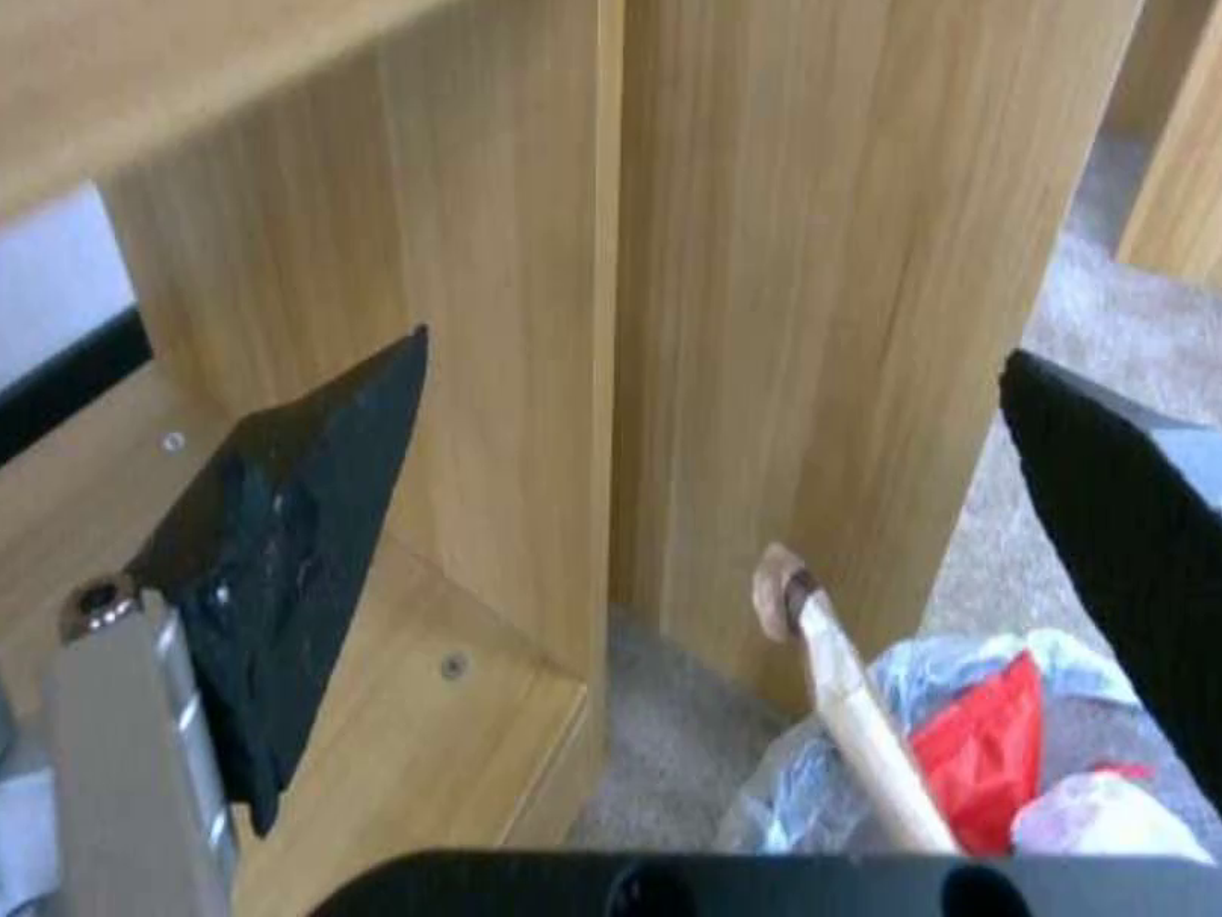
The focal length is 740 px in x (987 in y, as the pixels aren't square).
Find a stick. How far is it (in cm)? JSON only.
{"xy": [858, 713], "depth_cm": 21.6}
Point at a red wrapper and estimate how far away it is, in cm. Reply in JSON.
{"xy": [992, 757], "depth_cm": 22.9}
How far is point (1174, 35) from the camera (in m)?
0.976
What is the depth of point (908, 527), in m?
0.389
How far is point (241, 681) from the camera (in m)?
0.077
